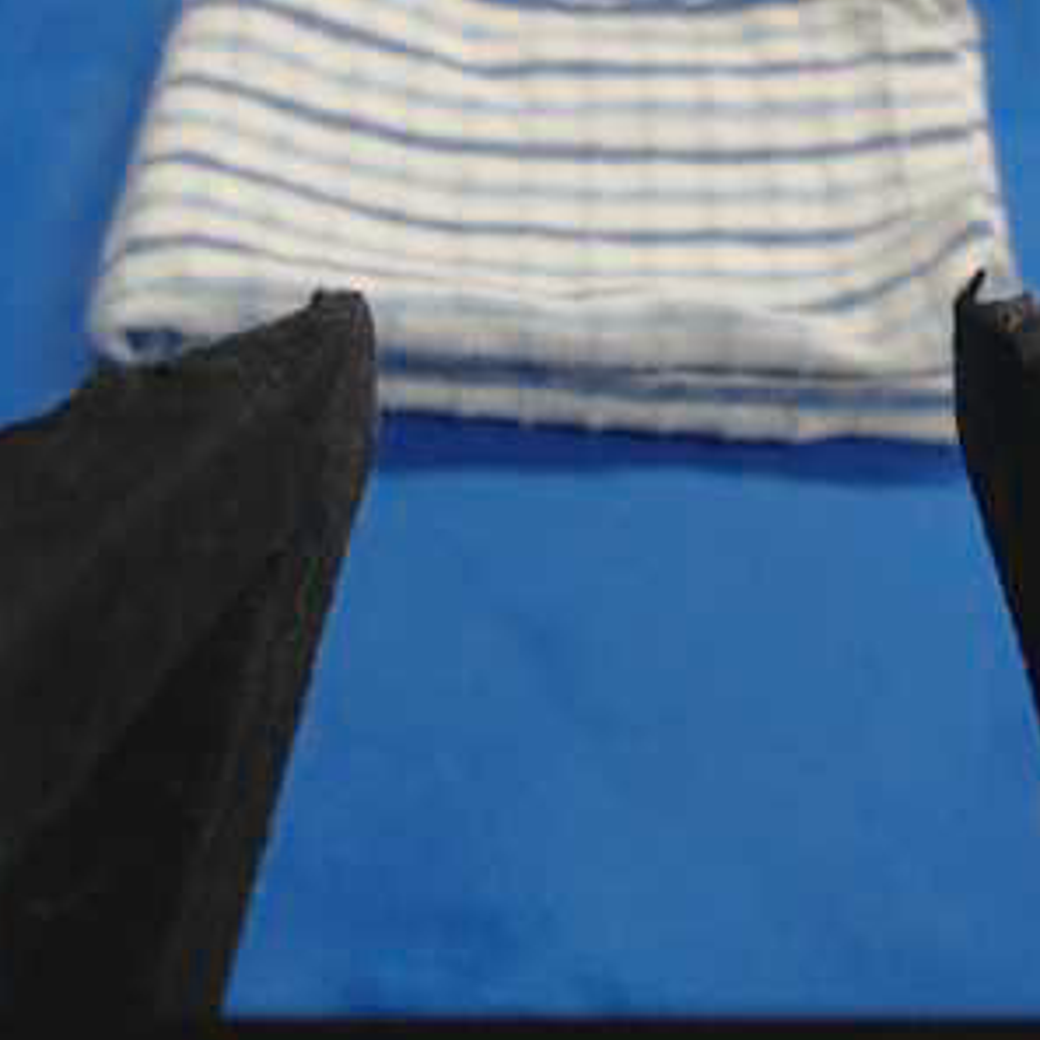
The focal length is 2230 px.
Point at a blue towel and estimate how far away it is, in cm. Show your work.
Position in the image: (565, 187)
Edge pixels: (133, 149), (1001, 223)
Apparent span = √((1001 − 133)² + (223 − 149)²) = 871 px
Real span ≈ 18.1 cm
Depth = focal length × real span ÷ apparent span = 2230 × 18.1 ÷ 871 = 46.3 cm
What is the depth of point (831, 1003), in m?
0.355
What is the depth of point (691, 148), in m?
0.504
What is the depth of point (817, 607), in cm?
41.4
